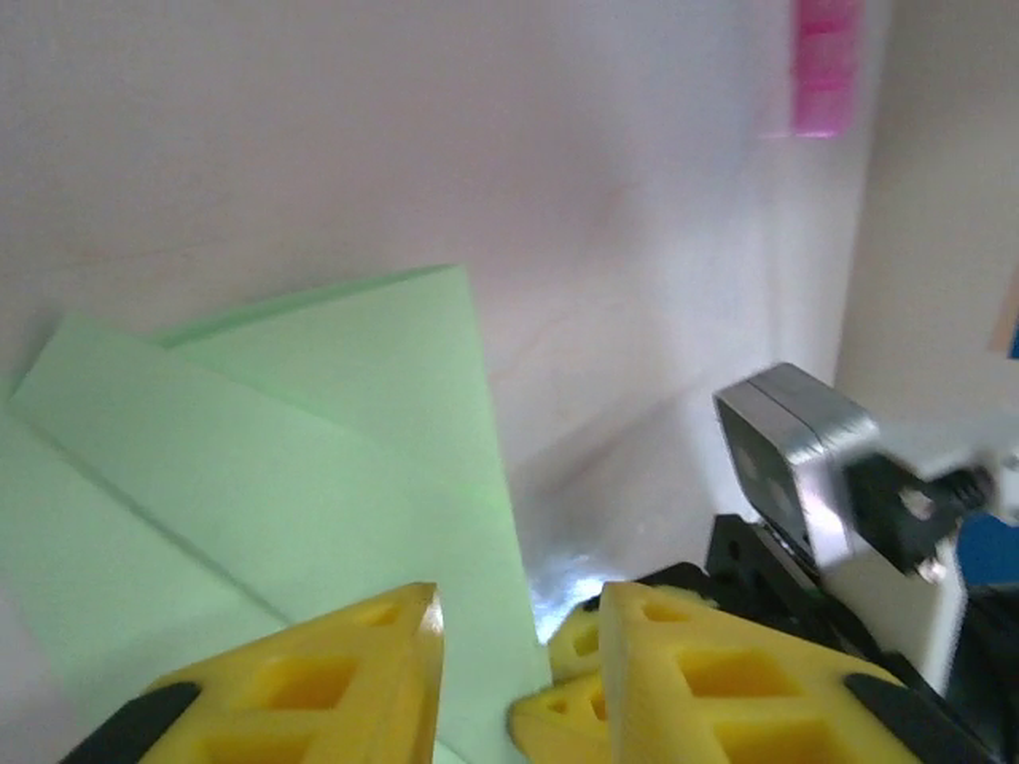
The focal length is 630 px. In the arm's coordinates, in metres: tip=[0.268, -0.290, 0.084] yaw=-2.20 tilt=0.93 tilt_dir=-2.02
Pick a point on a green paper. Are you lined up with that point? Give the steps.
Green paper: at (324, 516)
Spot straight below the gripper: (268, 490)
Offset right in the image ≈ 0.012 m
Offset up in the image ≈ -0.012 m
Image right, in the arm's axes = (cos(yaw), sin(yaw)) = (cos(-2.20), sin(-2.20)) = (-0.589, -0.808)
Image up, in the arm's axes = (-sin(yaw), cos(yaw)) = (0.808, -0.589)
Move = offset right · image right + offset up · image up = 0.012 · (-0.589, -0.808) + (-0.012) · (0.808, -0.589) = (-0.017, -0.003) m
Target = tip + move = (0.268, -0.290) + (-0.017, -0.003) = (0.251, -0.293) m
Distance to move = √((-0.017)² + (-0.003)²) = 0.017 m
Lined up (within 0.02 m)? 0.017 < 0.02, so yes
